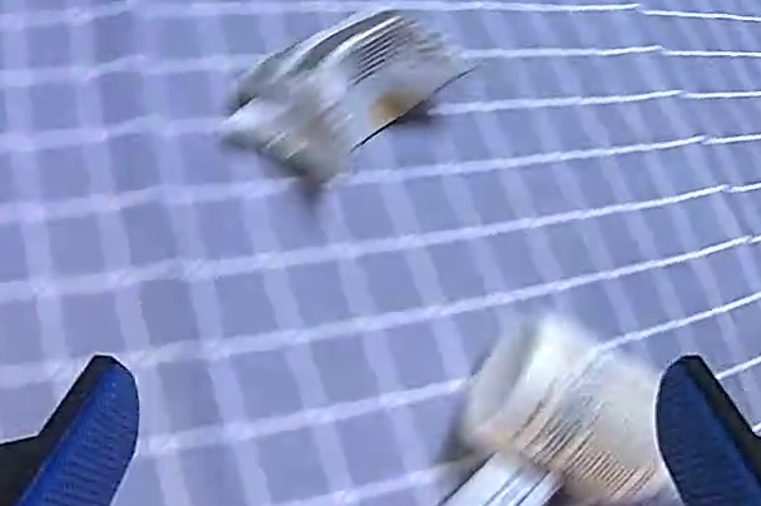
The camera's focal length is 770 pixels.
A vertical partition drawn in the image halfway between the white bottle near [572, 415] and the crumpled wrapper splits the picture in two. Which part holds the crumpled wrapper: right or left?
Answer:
left
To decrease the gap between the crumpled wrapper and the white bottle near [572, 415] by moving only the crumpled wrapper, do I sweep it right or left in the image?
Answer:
right
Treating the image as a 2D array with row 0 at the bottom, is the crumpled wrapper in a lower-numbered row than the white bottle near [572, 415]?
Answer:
no
